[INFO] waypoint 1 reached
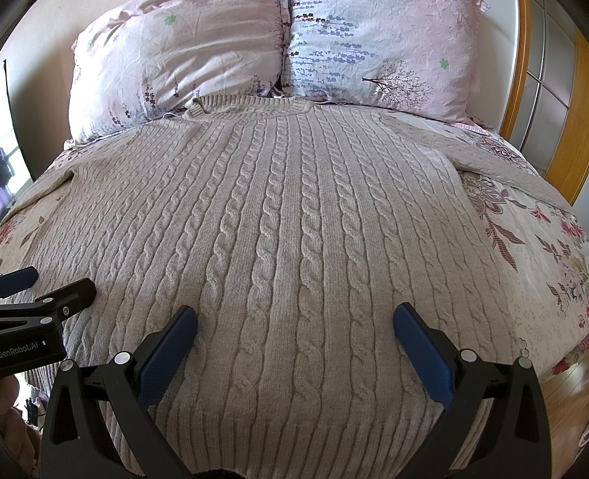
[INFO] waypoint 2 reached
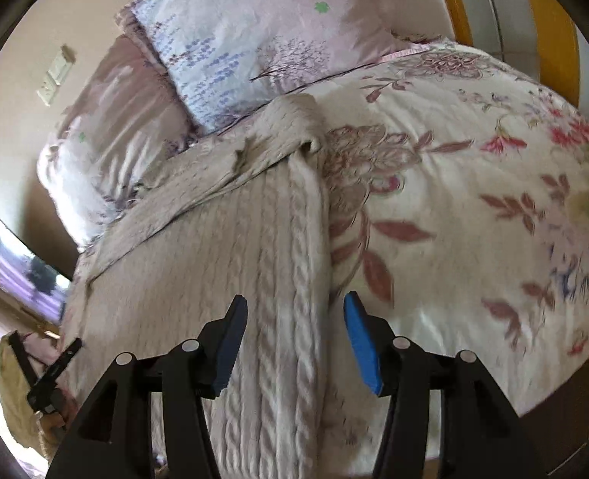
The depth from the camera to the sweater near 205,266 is eighteen centimetres.
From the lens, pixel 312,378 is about ten centimetres away.
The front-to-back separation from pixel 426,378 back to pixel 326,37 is twenty-two centimetres.
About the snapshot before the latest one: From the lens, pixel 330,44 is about thirty-one centimetres away.
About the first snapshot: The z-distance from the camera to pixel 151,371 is six centimetres.
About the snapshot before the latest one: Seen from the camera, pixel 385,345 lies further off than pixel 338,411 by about two centimetres.
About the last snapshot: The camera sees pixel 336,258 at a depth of fourteen centimetres.
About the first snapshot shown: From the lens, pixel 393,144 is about twenty-six centimetres away.
